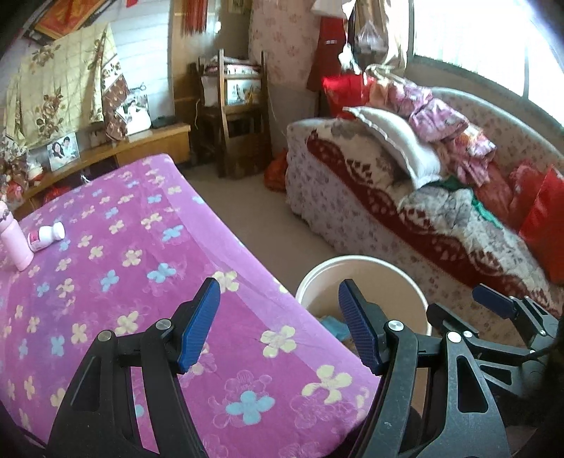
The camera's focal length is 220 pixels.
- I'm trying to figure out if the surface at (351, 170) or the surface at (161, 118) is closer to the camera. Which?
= surface at (351, 170)
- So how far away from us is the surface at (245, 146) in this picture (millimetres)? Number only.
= 1402
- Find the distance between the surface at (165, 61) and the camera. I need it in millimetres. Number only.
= 1102
